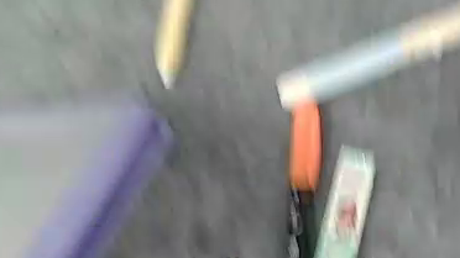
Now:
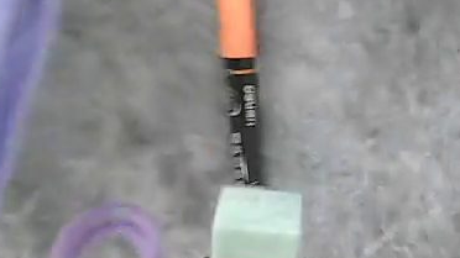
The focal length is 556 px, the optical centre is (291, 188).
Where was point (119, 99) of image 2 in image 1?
[199, 217]
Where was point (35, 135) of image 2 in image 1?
[127, 242]
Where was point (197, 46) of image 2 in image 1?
[265, 179]
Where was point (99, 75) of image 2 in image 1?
[187, 198]
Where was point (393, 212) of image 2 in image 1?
out of view
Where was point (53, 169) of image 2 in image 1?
out of view
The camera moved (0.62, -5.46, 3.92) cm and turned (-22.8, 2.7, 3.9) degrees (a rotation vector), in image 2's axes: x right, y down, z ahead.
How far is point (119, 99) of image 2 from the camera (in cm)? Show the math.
Same point in image 1: (199, 217)
Lens distortion: small
Corrected for the turn = (199, 217) rotated by (22.8, -2.7, -3.9) degrees = (160, -5)
Disparity in y = -5 - 99 = -104 px
Pixels from centre = -5 - 188 = -193 px
Depth = (focal length · move down - pixels from centre · move ahead) / disparity = (556 · (-5.46) - (-193) · 3.92) / (-104) = (-3035.76 - (-756.56)) / (-104) = -2279.2 / (-104) = 21.9 cm
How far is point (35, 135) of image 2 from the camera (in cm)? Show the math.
Same point in image 1: (127, 242)
Lens distortion: small
Corrected for the turn = (127, 242) rotated by (22.8, -2.7, -3.9) degrees = (87, 28)
Disparity in y = 28 - 135 = -107 px
Pixels from centre = 28 - 188 = -160 px
Depth = (focal length · move down - pixels from centre · move ahead) / disparity = (556 · (-5.46) - (-160) · 3.92) / (-107) = (-3035.76 - (-627.2)) / (-107) = -2408.56 / (-107) = 22.5 cm
